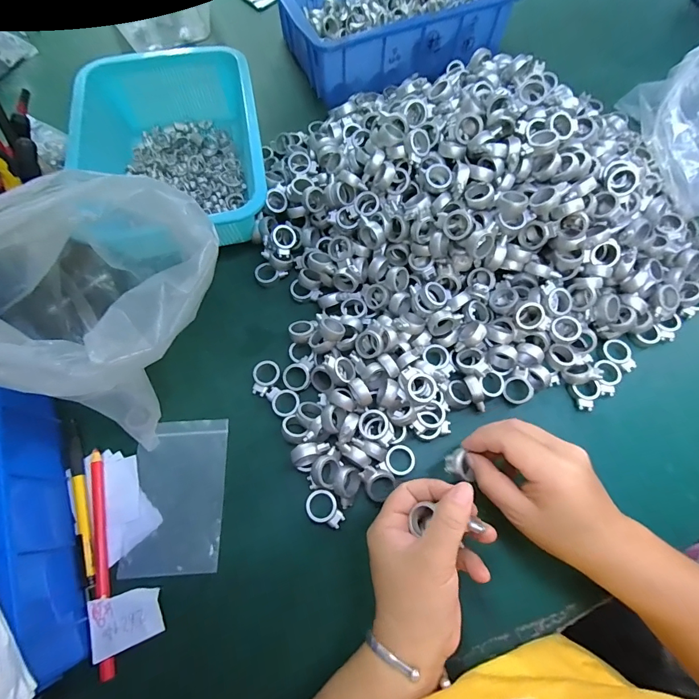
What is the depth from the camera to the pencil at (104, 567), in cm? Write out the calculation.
Opposite edges: (95, 451), (107, 681)
Actual size across the view ~ 18.7 cm
Size in the image = sqrt((107 - 95)**2 + (681 - 451)**2) = 230 px
Focal length ~ 380 px
Distance = focal length * actual size / size in the image = 380 * 18.7 / 230 = 30.9 cm
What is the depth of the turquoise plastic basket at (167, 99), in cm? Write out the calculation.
Opposite edges: (66, 150), (262, 150)
Actual size across the view ~ 22.3 cm
Size in the image = 262 - 66 = 196 px
Distance = focal length * actual size / size in the image = 380 * 22.3 / 196 = 43.2 cm
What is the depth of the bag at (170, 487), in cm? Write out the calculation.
Opposite edges: (180, 421), (167, 576)
Actual size across the view ~ 13.6 cm
Size in the image = sqrt((180 - 167)**2 + (576 - 421)**2) = 156 px
Distance = focal length * actual size / size in the image = 380 * 13.6 / 156 = 33.1 cm
